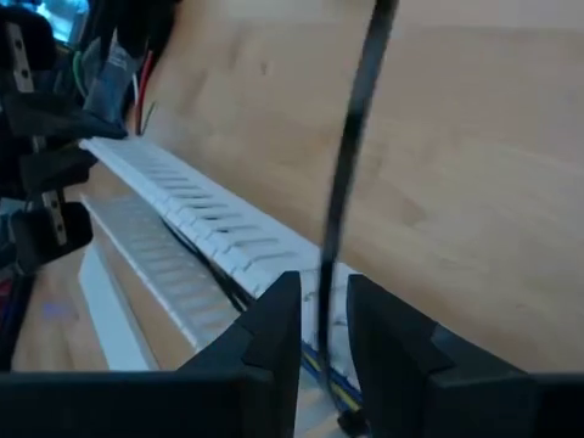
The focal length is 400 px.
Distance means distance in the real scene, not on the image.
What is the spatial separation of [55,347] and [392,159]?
512 millimetres

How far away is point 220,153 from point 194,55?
124 mm

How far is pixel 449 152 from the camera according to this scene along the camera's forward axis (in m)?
0.165

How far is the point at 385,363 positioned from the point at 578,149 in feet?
0.355

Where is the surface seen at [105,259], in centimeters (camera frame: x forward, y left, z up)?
(42.5, 20.2, -4.4)

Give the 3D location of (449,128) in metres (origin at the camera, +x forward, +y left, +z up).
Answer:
(0.167, -0.066, 0.038)

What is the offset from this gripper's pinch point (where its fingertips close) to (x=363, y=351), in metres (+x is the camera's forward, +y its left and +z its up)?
(-0.019, -0.006, -0.011)

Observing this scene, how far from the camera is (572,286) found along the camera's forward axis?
126 mm

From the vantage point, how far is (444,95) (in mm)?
171

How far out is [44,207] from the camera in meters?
0.316

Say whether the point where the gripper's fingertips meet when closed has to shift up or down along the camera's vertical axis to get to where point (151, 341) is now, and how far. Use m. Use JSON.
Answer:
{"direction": "down", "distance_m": 0.081}

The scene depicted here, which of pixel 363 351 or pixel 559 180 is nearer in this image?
pixel 363 351

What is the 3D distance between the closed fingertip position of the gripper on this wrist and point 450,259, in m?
0.071

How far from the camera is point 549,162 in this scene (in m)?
0.138

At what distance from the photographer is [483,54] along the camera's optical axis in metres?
0.162

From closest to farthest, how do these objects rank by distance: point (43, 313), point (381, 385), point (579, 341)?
point (381, 385), point (579, 341), point (43, 313)

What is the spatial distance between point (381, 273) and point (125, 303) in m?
0.279

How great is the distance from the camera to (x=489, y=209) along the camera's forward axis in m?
0.149

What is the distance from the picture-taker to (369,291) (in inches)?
3.59

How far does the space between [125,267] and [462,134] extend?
13.09 inches

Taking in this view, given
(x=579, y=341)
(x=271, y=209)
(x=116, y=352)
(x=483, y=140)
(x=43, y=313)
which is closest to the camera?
(x=579, y=341)

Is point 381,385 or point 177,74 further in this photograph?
point 177,74

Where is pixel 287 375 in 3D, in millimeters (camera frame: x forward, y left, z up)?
(74, 1, -29)

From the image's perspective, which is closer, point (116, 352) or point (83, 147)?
point (83, 147)

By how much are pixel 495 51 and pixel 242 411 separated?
171 millimetres

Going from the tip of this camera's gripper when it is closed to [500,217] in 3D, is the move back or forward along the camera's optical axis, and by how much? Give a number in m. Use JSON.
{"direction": "forward", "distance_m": 0.037}

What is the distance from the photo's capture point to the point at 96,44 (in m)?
0.476
